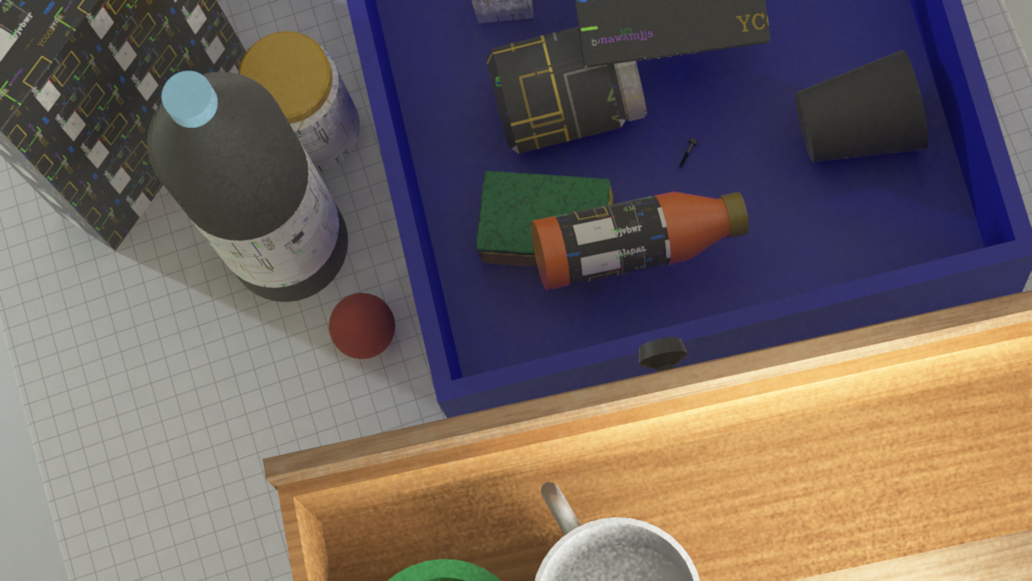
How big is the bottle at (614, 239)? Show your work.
True size ≈ 14.8 cm
Opposite edges: (535, 256), (746, 212)
Size in pixels = √((746 - 535)² + (256 - 212)²) = 216 px
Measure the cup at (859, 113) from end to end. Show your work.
True size ≈ 8.4 cm
Opposite edges: (800, 128), (920, 98)
Size in pixels = √((920 - 800)² + (128 - 98)²) = 124 px
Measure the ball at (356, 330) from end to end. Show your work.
True size ≈ 4.6 cm
Opposite edges: (338, 349), (385, 302)
Size in pixels = √((385 - 338)² + (349 - 302)²) = 66 px
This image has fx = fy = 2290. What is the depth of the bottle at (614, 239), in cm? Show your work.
Distance = focal length · true size / size in pixels = 2290 · 14.8 / 216 = 156.9 cm
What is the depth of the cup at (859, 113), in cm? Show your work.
Distance = focal length · true size / size in pixels = 2290 · 8.4 / 124 = 155.1 cm
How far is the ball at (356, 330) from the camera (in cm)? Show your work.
Distance = focal length · true size / size in pixels = 2290 · 4.6 / 66 = 159.6 cm
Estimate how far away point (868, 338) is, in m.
1.223
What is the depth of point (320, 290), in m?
1.638
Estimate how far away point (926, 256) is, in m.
1.599
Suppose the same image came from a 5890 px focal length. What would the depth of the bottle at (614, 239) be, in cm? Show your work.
Distance = focal length · true size / size in pixels = 5890 · 14.8 / 216 = 403.6 cm
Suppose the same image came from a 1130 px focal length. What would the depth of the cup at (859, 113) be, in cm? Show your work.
Distance = focal length · true size / size in pixels = 1130 · 8.4 / 124 = 76.5 cm
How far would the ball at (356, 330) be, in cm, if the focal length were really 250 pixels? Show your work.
Distance = focal length · true size / size in pixels = 250 · 4.6 / 66 = 17.4 cm
